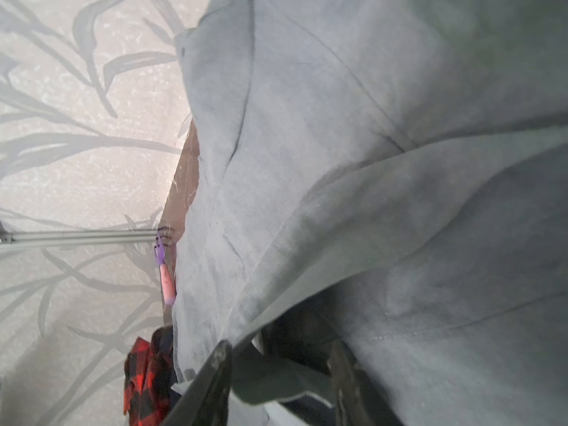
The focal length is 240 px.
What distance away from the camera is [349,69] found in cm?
13.0

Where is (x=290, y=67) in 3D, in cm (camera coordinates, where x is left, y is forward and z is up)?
(-0.4, 17.0, 9.6)

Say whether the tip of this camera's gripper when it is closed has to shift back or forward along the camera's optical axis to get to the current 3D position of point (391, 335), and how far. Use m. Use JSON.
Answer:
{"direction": "forward", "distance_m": 0.040}

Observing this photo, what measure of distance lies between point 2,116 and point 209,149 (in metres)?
0.408

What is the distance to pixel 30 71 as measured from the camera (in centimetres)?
35.5

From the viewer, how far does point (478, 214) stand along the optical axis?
102mm

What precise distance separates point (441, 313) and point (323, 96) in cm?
12.8

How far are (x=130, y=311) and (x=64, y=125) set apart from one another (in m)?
0.512

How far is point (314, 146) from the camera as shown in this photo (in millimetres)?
163

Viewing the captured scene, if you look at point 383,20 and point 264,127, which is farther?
point 264,127

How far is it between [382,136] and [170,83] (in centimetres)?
44.6

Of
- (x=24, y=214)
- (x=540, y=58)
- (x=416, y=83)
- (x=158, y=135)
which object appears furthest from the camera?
(x=24, y=214)

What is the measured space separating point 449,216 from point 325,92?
3.71 inches

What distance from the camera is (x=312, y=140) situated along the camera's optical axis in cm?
16.3

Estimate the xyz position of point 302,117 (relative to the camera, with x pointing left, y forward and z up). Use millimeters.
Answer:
(-13, 169, 63)

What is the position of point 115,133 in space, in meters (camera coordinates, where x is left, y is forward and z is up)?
(0.345, 0.484, 0.152)

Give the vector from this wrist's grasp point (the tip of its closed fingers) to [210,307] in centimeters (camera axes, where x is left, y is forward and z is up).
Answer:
(10.6, 26.1, -8.2)

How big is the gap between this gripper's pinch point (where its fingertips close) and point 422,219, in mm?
85

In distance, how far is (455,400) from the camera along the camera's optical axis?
0.366ft

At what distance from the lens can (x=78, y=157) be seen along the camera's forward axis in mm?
501

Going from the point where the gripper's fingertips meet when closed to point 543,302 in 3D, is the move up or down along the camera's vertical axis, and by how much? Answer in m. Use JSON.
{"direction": "up", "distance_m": 0.020}

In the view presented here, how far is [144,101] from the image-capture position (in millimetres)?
448

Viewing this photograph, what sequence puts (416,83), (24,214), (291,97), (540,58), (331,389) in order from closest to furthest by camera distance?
1. (540,58)
2. (416,83)
3. (331,389)
4. (291,97)
5. (24,214)

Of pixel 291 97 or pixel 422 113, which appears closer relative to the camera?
pixel 422 113

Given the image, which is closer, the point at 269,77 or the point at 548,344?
the point at 548,344

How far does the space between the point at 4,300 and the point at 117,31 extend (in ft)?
2.248

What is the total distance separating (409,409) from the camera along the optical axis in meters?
0.128
